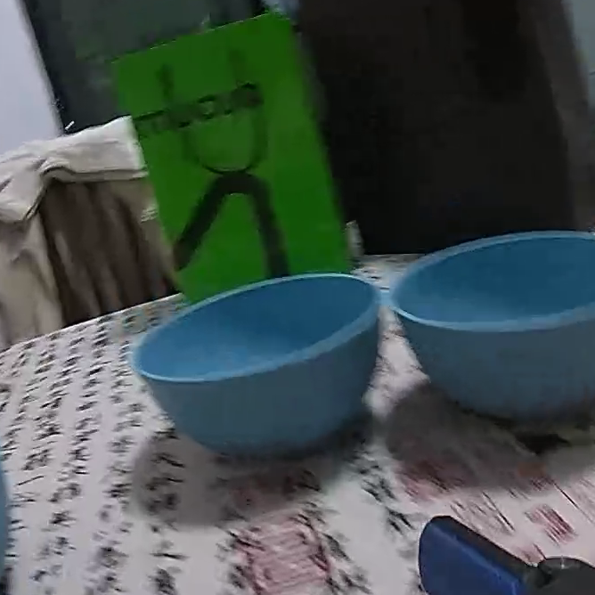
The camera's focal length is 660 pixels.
**Question:** Can I get the width of the smaller blue bowl near 236,382? No need to be exact. Don't use digits.
**Answer:** one hundred twenty-two millimetres

**Question:** Order the green paper bag near 221,109 and the smaller blue bowl near 236,382 by distance to the camera: which is closest?
**Answer:** the smaller blue bowl

